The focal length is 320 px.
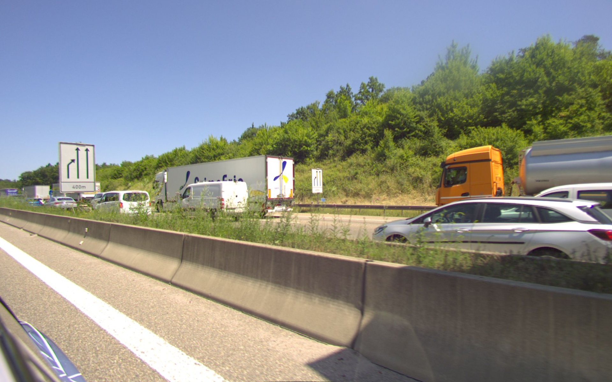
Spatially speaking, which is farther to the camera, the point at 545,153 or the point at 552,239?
the point at 545,153

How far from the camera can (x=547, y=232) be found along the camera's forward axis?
527cm

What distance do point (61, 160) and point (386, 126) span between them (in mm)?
29922

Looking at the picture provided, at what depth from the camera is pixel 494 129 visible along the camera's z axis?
31993 mm

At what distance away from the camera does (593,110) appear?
80.5 feet

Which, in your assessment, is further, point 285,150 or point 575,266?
point 285,150

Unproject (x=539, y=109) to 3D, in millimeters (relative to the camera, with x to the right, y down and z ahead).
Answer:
(20375, -6746, 27243)

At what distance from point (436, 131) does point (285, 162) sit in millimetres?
16676

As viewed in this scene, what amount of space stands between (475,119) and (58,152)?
32.4 metres

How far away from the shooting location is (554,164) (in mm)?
11213

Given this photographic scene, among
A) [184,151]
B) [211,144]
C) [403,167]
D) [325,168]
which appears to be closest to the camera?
[403,167]

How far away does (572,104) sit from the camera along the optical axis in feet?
85.8

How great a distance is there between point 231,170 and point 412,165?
16.3m

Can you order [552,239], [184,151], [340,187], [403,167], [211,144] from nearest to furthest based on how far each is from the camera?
[552,239] → [403,167] → [340,187] → [211,144] → [184,151]

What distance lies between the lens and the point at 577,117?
24491 mm

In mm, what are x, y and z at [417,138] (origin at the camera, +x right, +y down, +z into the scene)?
(11945, -5122, 32773)

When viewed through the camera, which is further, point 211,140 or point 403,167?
point 211,140

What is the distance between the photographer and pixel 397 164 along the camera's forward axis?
2910 centimetres

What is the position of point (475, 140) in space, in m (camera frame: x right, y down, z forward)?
(14.49, -4.01, 26.51)

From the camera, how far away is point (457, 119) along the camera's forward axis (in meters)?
30.6

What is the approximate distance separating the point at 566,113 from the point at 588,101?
5.98ft

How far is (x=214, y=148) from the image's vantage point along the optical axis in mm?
57910

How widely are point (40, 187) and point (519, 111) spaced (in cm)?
8564
